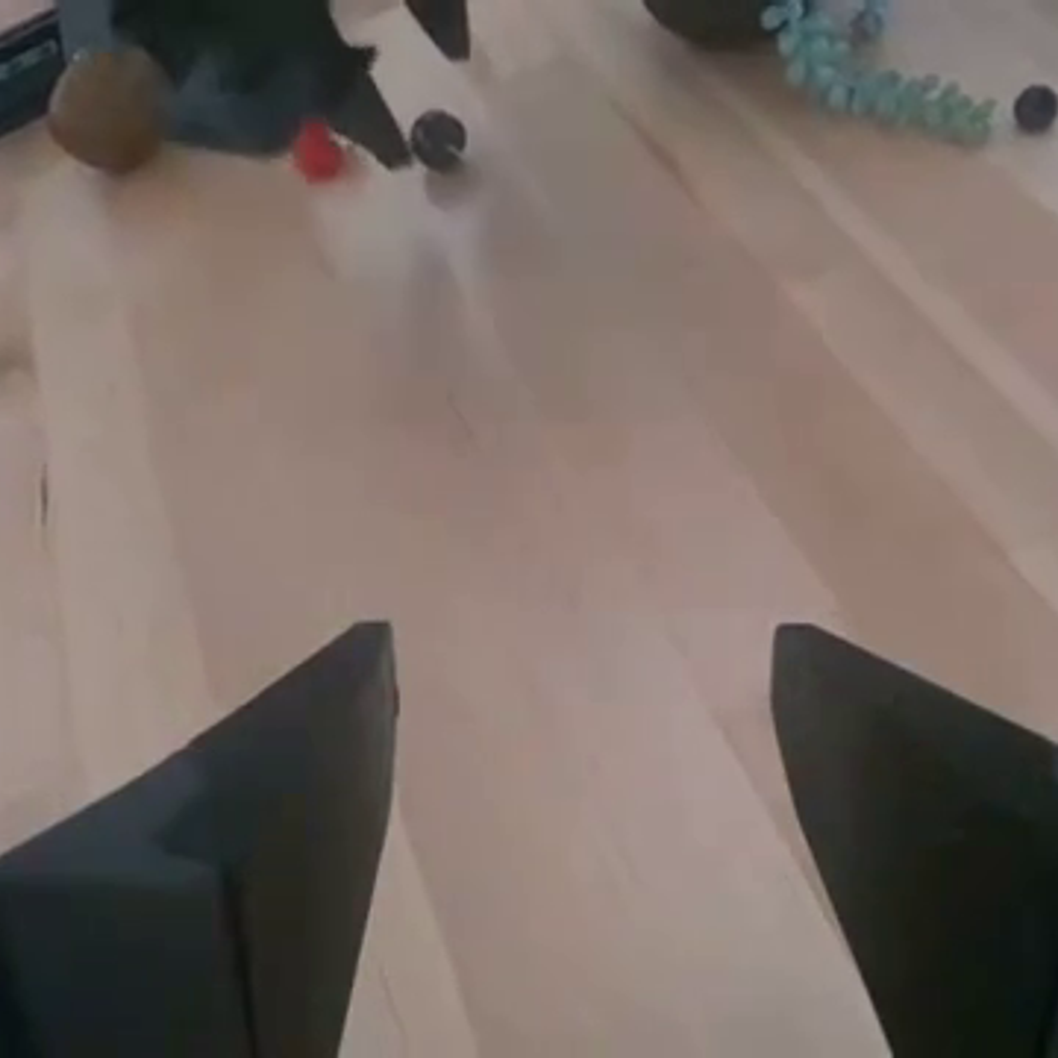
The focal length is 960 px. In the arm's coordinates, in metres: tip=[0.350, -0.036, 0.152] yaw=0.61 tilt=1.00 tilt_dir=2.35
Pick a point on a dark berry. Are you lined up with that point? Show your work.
Dark berry: pixel (1038, 104)
Going straight down, the gripper lands at: (697, 963)
Error right in the image ≈ 0.156 m
Error up in the image ≈ 0.272 m
Image right, in the arm's axes = (cos(yaw), sin(yaw)) = (cos(0.61), sin(0.61)) = (0.820, 0.573)
Image up, in the arm's axes = (-sin(yaw), cos(yaw)) = (-0.573, 0.820)
Move = error right · image right + error up · image up = 0.156 · (0.820, 0.573) + 0.272 · (-0.573, 0.820) = (-0.028, 0.312) m
Target = tip + move = (0.350, -0.036) + (-0.028, 0.312) = (0.322, 0.276) m
Distance to move = √((-0.028)² + 0.312²) = 0.313 m
Lined up (within 0.02 m)? 0.313 ≥ 0.02, so no
